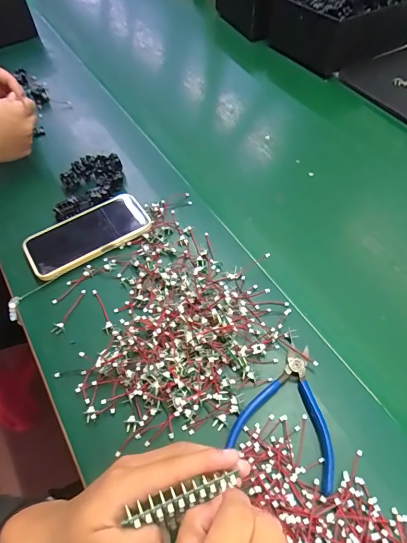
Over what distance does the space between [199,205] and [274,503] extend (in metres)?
0.39

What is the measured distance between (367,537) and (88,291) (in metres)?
0.39

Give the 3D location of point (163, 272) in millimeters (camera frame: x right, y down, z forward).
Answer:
(-52, 3, 470)

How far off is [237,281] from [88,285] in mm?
192

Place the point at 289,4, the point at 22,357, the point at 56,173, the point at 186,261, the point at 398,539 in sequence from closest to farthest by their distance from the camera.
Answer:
1. the point at 398,539
2. the point at 186,261
3. the point at 56,173
4. the point at 289,4
5. the point at 22,357

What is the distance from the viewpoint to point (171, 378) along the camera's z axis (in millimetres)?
387

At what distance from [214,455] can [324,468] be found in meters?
0.16

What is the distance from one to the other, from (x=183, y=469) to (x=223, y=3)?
107.8cm

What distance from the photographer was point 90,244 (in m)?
0.50

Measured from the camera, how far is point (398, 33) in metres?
0.83

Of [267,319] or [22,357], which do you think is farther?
[22,357]

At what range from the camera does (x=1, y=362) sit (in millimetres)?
942

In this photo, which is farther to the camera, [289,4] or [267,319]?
[289,4]

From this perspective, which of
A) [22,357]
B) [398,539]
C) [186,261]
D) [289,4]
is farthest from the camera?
[22,357]

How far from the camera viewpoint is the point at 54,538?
22.1cm

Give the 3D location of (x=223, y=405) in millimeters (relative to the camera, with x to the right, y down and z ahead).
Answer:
(20, 141, 372)

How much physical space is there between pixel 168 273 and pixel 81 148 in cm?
31.9

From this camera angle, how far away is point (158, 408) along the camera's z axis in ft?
1.22

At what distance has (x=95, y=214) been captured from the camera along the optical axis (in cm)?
53.9

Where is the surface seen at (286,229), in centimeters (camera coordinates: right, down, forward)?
(23.3, -11.4, 106.6)

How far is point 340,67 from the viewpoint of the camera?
2.644 ft

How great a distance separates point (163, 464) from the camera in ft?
0.77

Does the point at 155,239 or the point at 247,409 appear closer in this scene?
the point at 247,409
